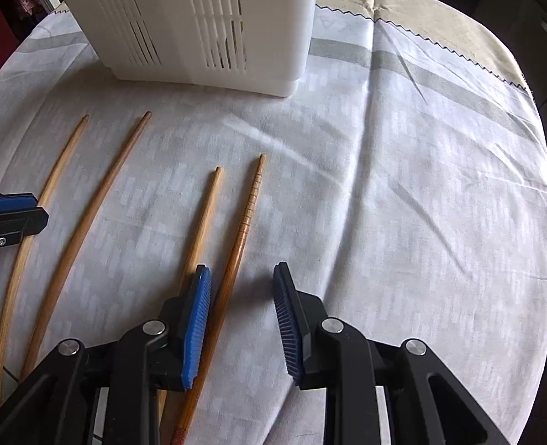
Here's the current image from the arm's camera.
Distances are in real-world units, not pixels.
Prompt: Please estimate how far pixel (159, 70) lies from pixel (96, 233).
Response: ~4.2 inches

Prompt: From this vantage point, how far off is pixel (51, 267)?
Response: ~4.9 inches

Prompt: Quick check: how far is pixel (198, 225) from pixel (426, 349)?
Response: ~4.4 inches

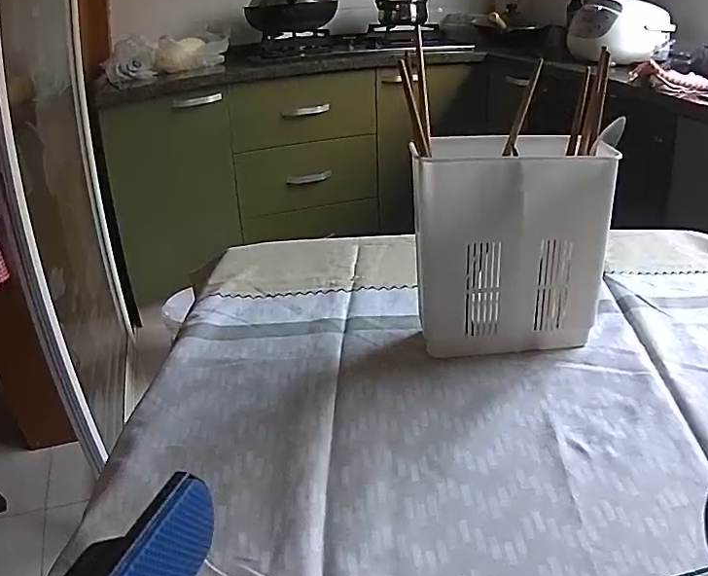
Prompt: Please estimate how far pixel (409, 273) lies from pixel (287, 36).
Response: ~65.2 inches

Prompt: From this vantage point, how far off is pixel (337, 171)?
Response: ~76.2 inches

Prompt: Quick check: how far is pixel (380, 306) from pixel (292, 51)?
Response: ~63.6 inches

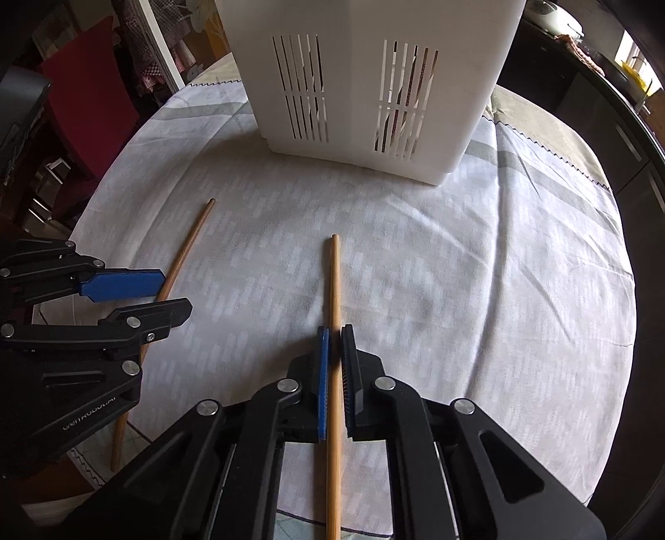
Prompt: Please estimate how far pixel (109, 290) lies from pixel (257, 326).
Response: ~3.6 inches

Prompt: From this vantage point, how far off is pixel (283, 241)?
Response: ~5.9 inches

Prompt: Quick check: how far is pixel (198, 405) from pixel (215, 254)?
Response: ~4.1 inches

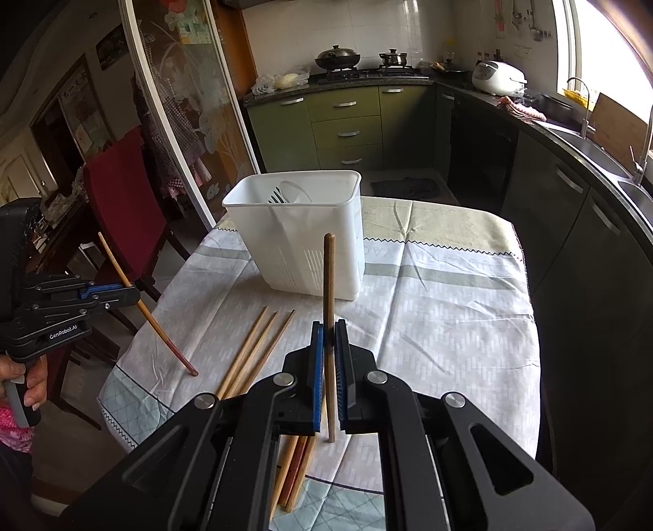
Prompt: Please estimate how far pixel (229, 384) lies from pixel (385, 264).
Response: ~10.7 inches

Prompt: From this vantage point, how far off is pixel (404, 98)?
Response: ~51.3 inches

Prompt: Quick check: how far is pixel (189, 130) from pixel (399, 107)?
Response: ~50.6 inches

